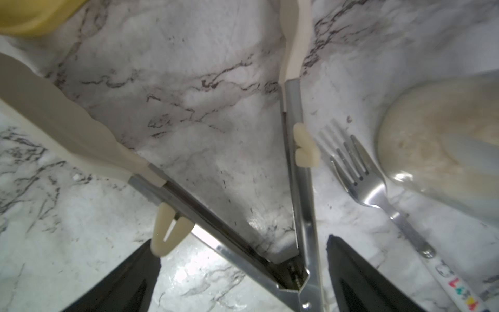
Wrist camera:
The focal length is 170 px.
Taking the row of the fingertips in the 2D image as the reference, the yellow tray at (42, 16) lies above it.
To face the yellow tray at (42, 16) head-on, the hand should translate 10.4 cm left and 10.6 cm up.
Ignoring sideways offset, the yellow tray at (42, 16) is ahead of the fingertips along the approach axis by 4.5 cm.
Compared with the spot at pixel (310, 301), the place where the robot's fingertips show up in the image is higher.
